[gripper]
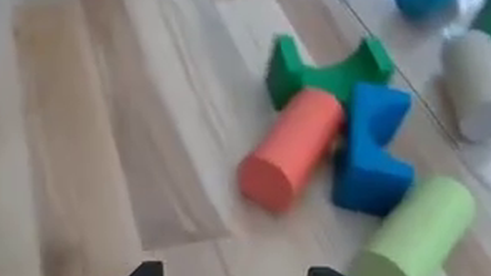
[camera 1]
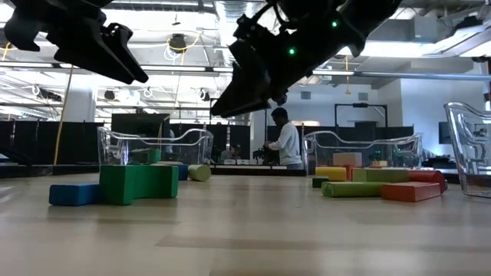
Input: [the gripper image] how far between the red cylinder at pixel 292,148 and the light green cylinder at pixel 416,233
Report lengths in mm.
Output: Around 64 mm, point to point.
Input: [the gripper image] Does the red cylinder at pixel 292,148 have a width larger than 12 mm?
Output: yes
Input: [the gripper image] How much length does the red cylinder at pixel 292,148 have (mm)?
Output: close to 67 mm
